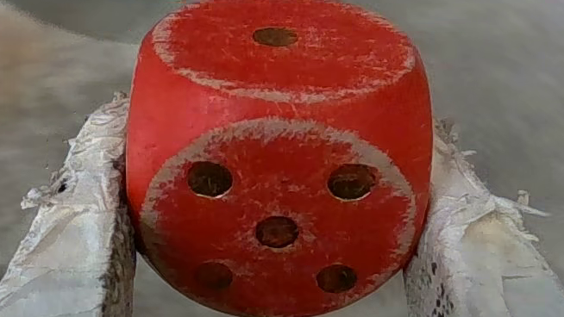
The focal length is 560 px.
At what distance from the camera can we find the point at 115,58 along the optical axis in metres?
0.821

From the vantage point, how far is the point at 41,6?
856 millimetres

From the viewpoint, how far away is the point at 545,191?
760mm

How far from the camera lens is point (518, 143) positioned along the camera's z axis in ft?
2.584

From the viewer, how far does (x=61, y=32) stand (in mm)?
837

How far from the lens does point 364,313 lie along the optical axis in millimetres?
685

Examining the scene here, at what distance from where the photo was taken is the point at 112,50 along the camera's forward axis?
826 millimetres

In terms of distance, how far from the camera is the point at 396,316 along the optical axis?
687 millimetres

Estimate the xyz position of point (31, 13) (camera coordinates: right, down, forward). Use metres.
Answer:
(-0.405, -0.234, 0.851)

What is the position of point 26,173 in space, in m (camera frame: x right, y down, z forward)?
(-0.358, 0.022, 0.739)

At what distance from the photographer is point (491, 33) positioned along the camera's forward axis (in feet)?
2.817
